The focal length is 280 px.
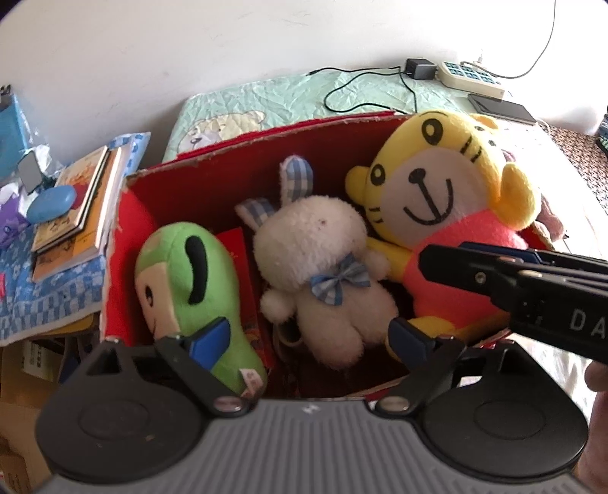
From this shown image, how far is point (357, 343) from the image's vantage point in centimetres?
18.3

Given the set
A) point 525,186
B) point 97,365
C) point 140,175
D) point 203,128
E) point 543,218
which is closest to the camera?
point 97,365

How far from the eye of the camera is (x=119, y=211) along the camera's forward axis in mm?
175

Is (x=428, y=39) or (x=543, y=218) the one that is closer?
(x=543, y=218)

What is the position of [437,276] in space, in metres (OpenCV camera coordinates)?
(0.060, 0.011, 0.128)

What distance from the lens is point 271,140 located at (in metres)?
0.21

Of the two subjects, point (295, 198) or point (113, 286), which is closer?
point (113, 286)

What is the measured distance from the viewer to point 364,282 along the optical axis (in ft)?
0.62

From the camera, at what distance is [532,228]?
0.515 feet

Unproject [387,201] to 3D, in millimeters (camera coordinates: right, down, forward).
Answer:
(52, -36, 194)

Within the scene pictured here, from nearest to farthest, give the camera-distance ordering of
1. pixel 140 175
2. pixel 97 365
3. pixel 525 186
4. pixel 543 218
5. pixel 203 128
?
pixel 97 365, pixel 525 186, pixel 140 175, pixel 543 218, pixel 203 128

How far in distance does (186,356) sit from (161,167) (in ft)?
0.57

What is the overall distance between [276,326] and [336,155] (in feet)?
0.49

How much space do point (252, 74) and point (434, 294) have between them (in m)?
0.57

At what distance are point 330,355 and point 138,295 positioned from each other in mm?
139

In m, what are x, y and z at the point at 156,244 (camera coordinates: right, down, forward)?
(-0.103, -0.006, 0.166)

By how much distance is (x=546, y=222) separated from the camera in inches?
11.15

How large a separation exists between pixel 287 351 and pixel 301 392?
3.5 cm

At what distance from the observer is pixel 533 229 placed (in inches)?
6.15

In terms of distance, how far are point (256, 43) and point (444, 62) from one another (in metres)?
0.43

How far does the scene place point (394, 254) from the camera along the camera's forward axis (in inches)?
7.95

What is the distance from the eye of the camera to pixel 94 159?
401 millimetres

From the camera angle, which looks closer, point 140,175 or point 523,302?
point 523,302
